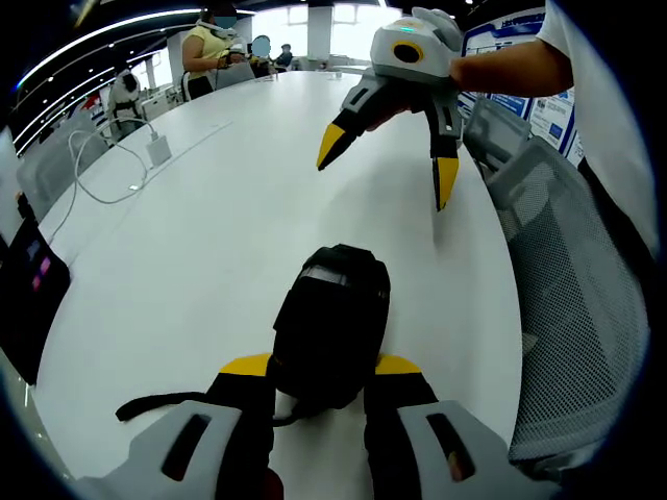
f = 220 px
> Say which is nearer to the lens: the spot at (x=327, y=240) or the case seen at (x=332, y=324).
The case seen at (x=332, y=324) sits closer.
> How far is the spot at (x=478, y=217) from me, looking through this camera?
The camera is 26.3 centimetres from the spot at (x=478, y=217).
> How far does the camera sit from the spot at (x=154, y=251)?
Roughly 20.4 centimetres from the viewpoint.
